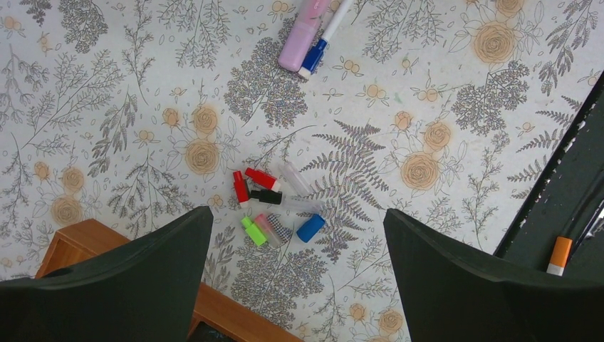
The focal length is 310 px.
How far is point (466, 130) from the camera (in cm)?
31.7
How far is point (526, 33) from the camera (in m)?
0.301
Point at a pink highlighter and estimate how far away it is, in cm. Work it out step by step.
Pixel: (307, 24)
Opposite edges: (292, 27), (314, 37)
Size in the image = √((314 − 292)² + (37 − 27)²) = 24 px
Physical size ≈ 2.3 cm
Depth = focal length × physical size / size in the image = 310 × 2.3 / 24 = 29.7 cm
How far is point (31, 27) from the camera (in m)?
0.337
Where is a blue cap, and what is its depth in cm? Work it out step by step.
Pixel: (313, 224)
Opposite edges: (300, 238), (321, 217)
Size in the image = √((321 − 300)² + (238 − 217)²) = 30 px
Physical size ≈ 3.2 cm
Depth = focal length × physical size / size in the image = 310 × 3.2 / 30 = 33.1 cm
